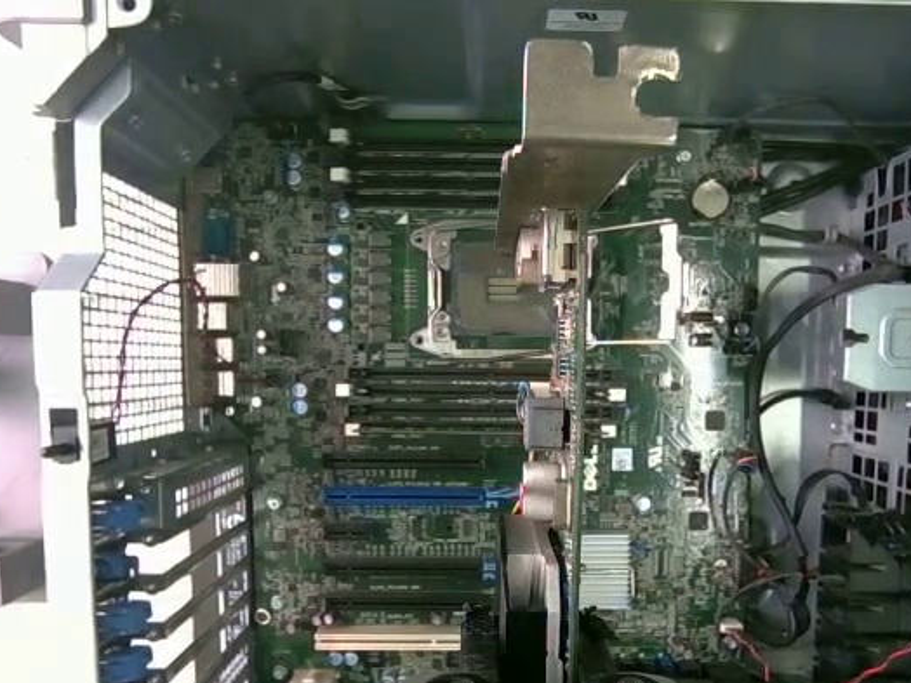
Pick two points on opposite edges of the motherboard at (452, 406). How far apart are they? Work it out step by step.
Actual span ≈ 28.8 cm
Edges: (228, 406), (741, 406)
Span in pixels = 741 - 228 = 513 px
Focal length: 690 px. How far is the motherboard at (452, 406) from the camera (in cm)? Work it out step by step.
Depth = focal length * actual span / span in pixels = 690 * 28.8 / 513 = 38.7 cm
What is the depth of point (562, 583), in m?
0.136
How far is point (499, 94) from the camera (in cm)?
33.9
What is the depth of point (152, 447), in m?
0.312
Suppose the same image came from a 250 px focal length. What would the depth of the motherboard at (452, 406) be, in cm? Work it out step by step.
Depth = focal length * actual span / span in pixels = 250 * 28.8 / 513 = 14.0 cm
